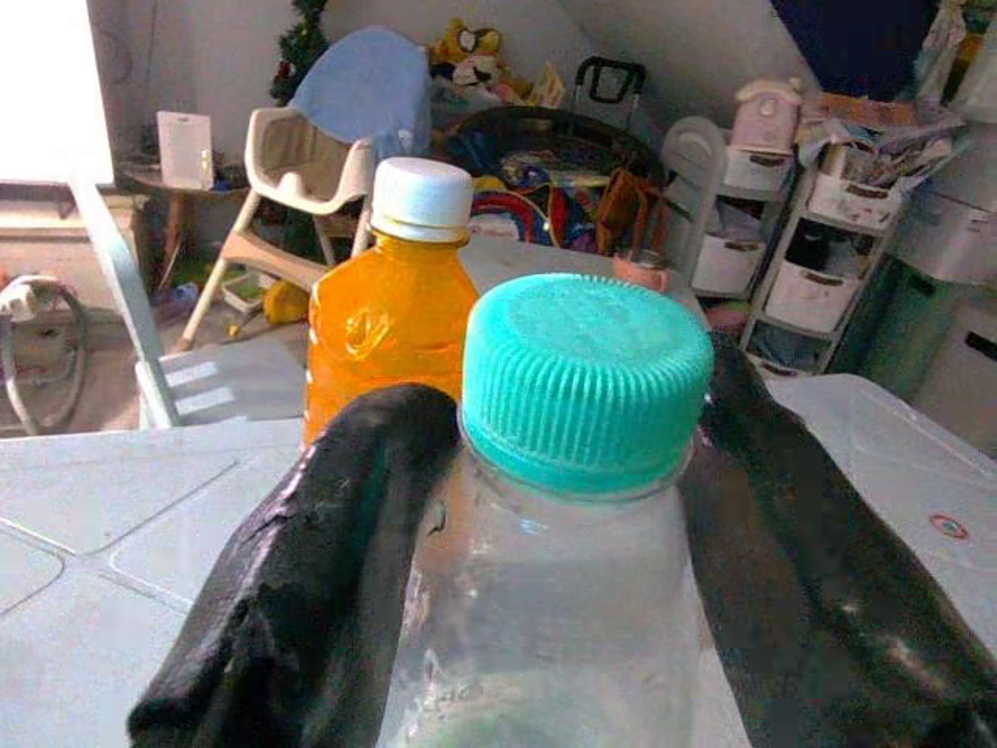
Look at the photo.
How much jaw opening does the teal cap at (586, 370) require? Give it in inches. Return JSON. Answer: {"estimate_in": 1.1}
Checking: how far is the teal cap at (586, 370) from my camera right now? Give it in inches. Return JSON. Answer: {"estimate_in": 2.7}
